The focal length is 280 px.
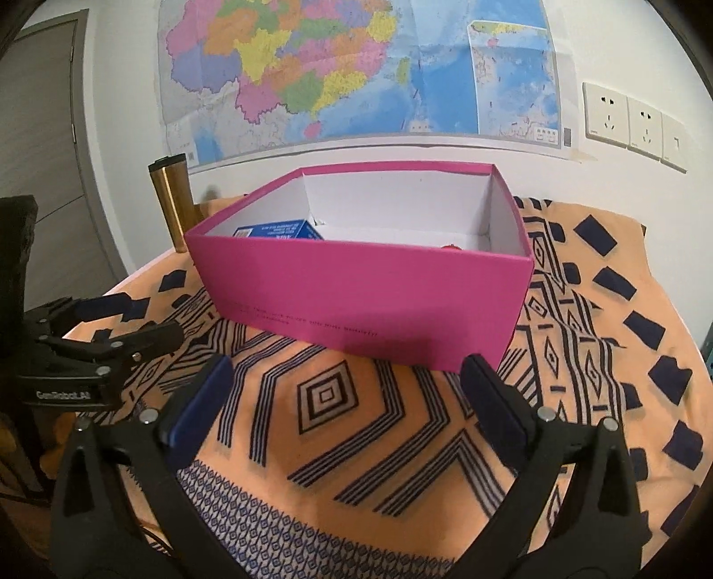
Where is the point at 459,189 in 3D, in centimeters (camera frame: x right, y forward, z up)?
(15.1, 33.1, 12.0)

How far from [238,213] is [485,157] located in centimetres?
35.2

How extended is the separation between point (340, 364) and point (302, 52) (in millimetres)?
487

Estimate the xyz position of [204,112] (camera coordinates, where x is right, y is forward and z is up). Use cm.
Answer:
(-33.5, 49.5, 39.6)

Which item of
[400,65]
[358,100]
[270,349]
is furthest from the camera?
[358,100]

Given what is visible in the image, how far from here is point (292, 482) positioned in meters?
0.134

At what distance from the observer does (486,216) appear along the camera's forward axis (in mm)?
334

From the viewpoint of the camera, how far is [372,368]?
211 mm

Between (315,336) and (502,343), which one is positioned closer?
(502,343)

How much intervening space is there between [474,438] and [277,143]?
1.758 feet

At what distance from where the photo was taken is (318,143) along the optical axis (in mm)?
439

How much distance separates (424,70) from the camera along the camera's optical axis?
30.3cm

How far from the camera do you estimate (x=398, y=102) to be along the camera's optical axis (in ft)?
1.144

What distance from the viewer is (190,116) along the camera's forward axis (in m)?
0.515

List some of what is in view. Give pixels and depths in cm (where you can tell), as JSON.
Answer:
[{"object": "pink box", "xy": [366, 294], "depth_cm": 18.1}, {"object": "blue carton", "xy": [279, 232]}, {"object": "gold tumbler", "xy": [174, 201], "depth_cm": 44.2}]

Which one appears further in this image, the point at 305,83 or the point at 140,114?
the point at 140,114

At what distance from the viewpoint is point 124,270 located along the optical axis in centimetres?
112.4

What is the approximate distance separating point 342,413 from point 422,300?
0.096 meters
